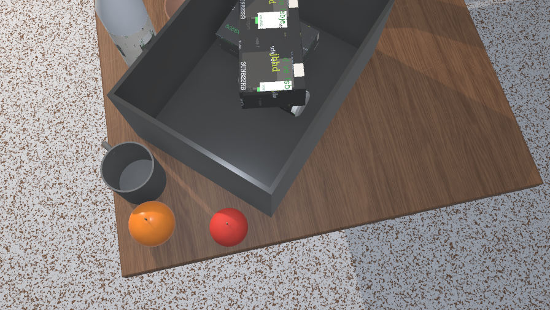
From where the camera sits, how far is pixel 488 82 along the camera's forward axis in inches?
34.57

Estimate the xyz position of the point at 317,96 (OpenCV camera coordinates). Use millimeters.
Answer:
(84, -116, 861)

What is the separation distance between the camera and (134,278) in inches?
57.05

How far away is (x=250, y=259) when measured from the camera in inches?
58.03

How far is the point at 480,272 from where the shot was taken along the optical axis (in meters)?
1.467

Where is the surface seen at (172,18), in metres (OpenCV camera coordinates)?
(-0.170, -0.225, 0.719)

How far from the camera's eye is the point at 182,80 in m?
0.862

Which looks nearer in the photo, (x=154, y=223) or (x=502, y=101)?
(x=154, y=223)

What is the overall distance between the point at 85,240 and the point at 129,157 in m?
0.852

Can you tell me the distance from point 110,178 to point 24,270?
0.960 m

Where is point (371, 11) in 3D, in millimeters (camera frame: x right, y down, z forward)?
(174, -258, 783)

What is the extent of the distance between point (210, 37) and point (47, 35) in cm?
120.7

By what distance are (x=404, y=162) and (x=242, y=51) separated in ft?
1.199

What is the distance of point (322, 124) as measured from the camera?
740 millimetres

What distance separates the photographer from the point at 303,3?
2.862 ft

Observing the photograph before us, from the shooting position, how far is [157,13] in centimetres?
92.4

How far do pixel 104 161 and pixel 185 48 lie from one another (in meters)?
0.251

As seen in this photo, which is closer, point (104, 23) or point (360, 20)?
point (104, 23)

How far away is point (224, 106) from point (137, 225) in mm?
283

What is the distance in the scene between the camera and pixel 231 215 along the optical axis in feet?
2.380
